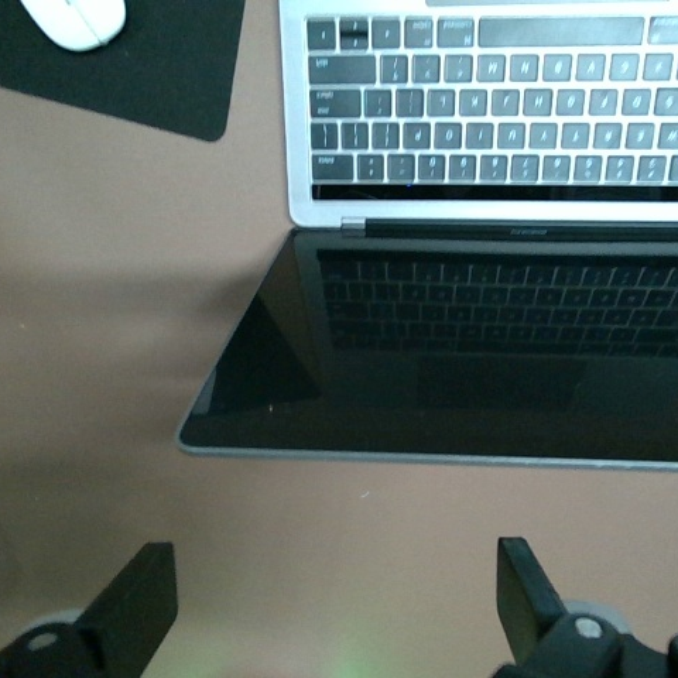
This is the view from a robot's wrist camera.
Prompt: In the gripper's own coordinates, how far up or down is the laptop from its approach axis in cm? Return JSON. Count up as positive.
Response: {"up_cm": 14.2}

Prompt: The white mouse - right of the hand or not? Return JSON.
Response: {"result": false}

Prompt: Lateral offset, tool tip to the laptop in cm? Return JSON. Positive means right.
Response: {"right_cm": 11.0}

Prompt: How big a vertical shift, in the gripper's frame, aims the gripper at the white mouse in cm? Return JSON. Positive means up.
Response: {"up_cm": 23.5}

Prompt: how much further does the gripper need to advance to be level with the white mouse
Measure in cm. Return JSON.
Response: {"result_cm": 17.4}

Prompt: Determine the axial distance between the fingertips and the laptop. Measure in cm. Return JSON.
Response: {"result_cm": 18.5}

